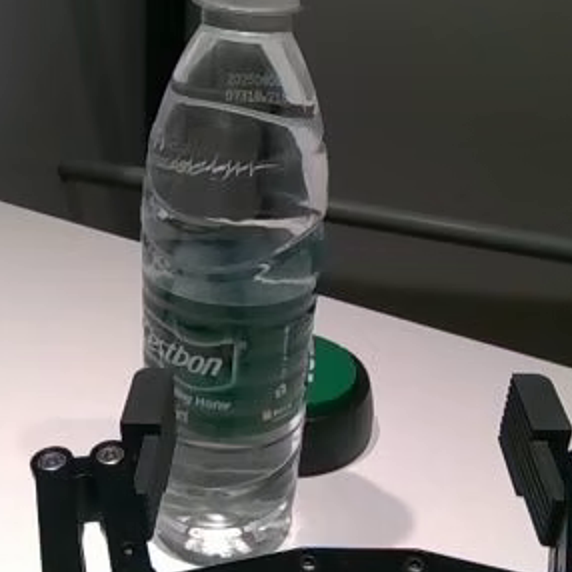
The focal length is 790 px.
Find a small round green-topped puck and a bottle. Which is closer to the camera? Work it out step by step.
Small round green-topped puck: pixel (339, 397), depth ≈ 36.0 cm
Bottle: pixel (237, 159), depth ≈ 23.1 cm
Comparison: 23.1 < 36.0
Closer: bottle
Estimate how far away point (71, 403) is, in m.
0.390
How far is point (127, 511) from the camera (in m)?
0.139
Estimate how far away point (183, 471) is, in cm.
28.6
